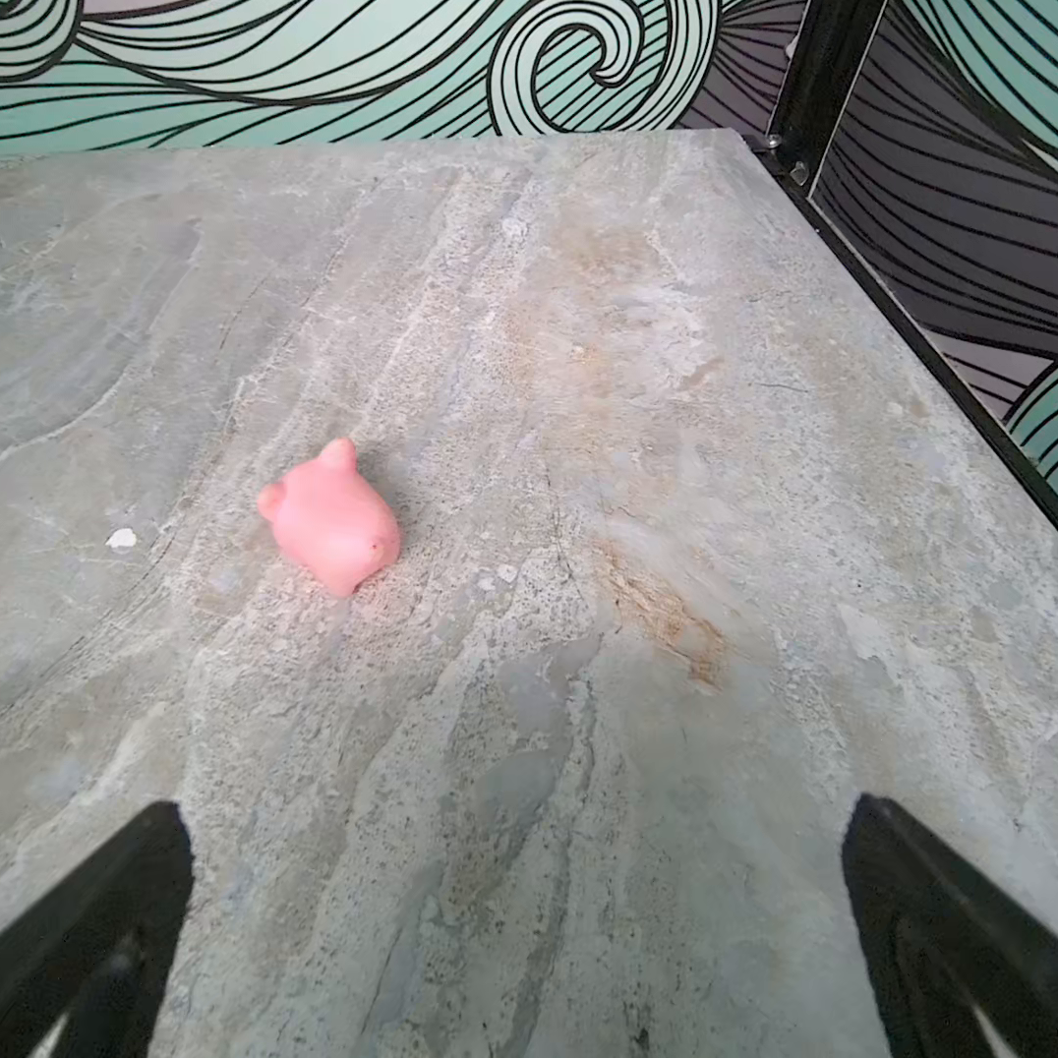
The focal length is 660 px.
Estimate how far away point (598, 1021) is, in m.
0.142
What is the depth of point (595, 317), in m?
0.294
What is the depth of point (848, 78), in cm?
41.3
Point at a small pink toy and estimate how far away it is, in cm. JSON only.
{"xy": [332, 523], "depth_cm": 19.1}
